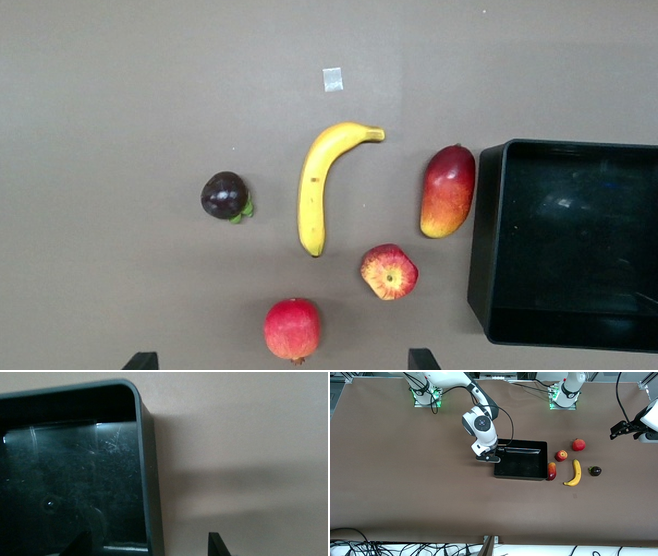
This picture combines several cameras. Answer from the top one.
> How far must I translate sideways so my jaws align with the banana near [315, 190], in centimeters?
1.3 to the right
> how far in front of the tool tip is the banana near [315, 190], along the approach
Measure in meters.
0.386
